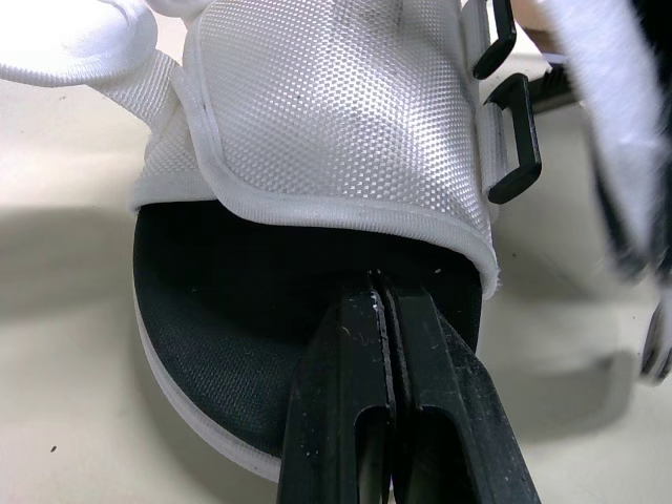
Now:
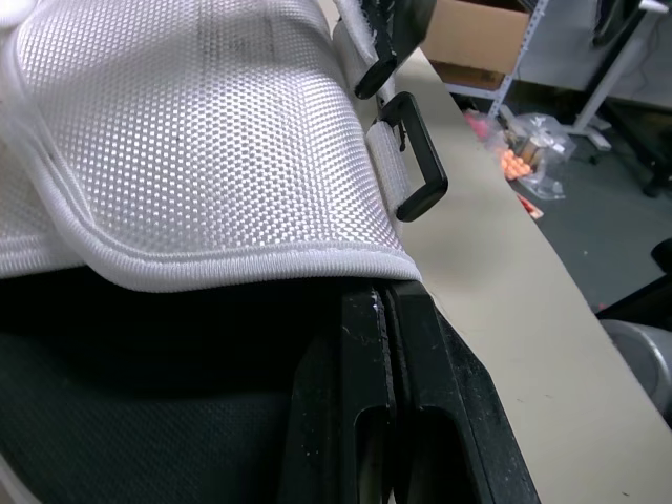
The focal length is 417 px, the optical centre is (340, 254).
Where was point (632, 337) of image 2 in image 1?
out of view
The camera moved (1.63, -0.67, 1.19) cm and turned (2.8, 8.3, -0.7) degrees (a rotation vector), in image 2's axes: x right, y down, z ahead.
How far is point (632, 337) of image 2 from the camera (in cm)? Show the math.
Same point in image 1: out of view, so can't triangulate
Depth by eye ≈ 27.4 cm
